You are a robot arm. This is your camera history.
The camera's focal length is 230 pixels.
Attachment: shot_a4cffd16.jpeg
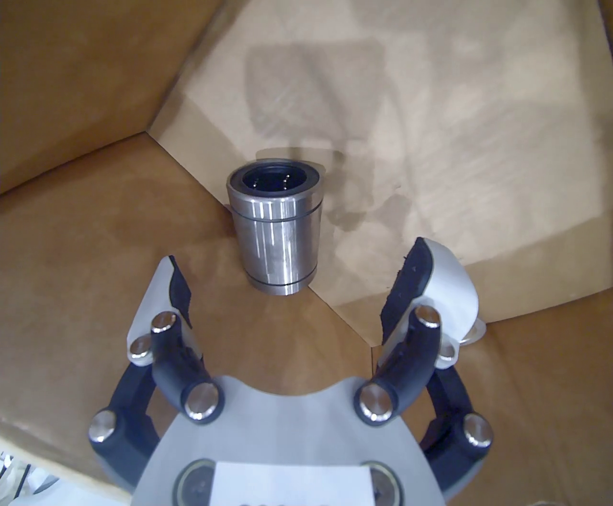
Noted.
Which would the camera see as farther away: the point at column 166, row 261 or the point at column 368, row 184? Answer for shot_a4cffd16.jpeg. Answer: The point at column 368, row 184.
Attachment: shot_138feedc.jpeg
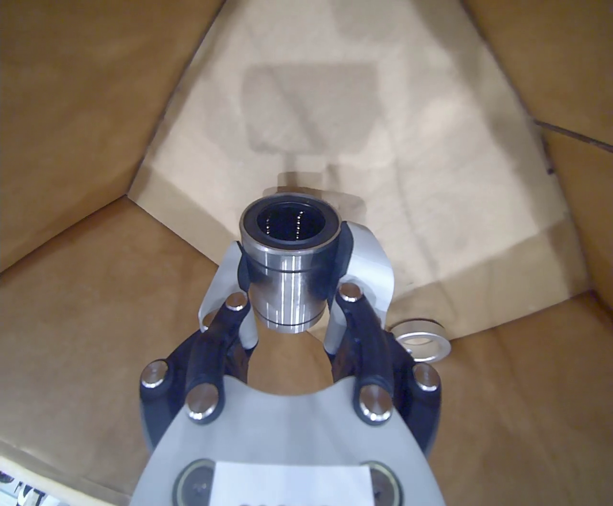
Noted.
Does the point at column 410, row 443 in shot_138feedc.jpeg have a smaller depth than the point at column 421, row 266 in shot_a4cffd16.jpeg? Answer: Yep.
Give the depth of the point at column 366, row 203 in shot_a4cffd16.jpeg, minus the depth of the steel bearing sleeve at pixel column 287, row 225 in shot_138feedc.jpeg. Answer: 2.8 cm.
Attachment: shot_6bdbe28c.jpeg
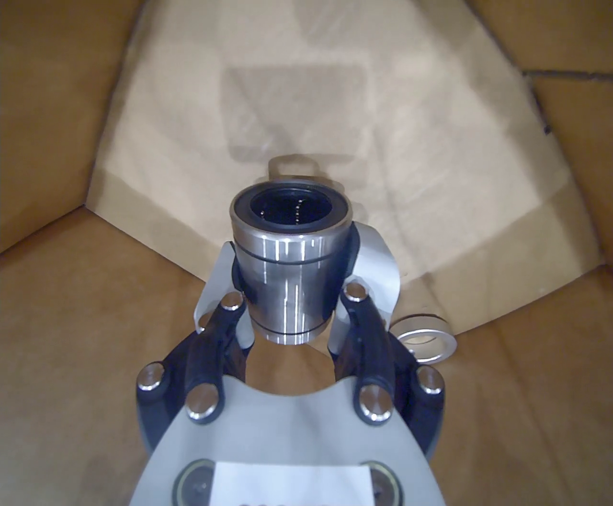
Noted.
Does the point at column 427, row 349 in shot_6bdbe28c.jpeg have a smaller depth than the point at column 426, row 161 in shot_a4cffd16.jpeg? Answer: Nope.
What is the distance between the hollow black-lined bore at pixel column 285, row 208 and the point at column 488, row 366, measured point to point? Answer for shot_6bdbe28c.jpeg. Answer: About 18.6 cm.
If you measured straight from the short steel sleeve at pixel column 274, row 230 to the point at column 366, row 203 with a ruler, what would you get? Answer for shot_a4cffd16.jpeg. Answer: About 6.7 cm.
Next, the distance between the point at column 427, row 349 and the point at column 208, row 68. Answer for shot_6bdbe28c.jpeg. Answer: About 24.2 cm.
